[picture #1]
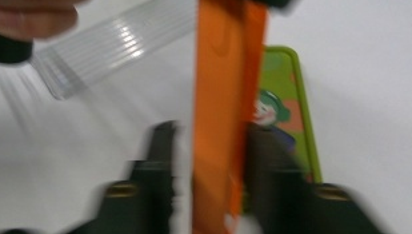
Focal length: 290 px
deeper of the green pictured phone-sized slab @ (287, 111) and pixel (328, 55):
pixel (328, 55)
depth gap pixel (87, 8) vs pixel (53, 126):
5.2 inches
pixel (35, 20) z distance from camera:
5.8 inches
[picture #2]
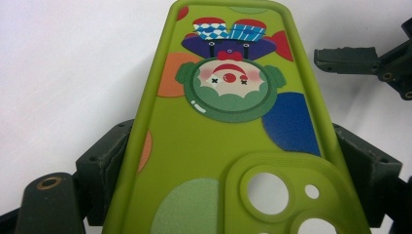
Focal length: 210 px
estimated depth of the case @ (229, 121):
2.9 inches
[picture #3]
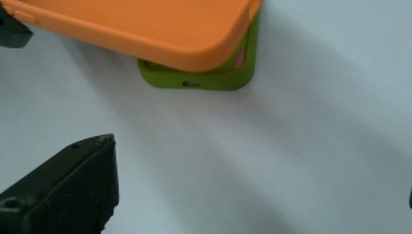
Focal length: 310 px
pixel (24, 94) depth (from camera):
9.1 inches
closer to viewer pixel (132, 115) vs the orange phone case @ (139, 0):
the orange phone case @ (139, 0)
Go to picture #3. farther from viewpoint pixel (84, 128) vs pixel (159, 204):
pixel (84, 128)
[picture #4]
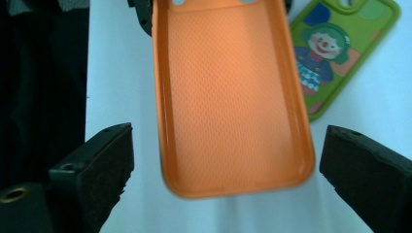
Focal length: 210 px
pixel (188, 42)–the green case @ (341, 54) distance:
5.9 inches
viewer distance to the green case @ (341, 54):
7.5 inches
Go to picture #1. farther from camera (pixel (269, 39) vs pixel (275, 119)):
pixel (269, 39)
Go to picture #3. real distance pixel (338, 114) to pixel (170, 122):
3.9 inches
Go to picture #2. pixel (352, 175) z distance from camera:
2.5 inches
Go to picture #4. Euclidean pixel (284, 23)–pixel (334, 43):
4.1 inches
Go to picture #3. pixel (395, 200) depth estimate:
5.5 inches
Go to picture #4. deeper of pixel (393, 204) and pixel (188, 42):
pixel (188, 42)
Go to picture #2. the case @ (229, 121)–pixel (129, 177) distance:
1.4 inches
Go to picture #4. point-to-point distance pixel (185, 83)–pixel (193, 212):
4.4 inches
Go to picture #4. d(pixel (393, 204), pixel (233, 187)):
2.3 inches
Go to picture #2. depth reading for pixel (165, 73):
3.4 inches
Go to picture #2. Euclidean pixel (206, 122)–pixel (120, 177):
1.3 inches
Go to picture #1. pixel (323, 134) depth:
8.1 inches
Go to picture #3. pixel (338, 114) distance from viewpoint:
6.6 inches
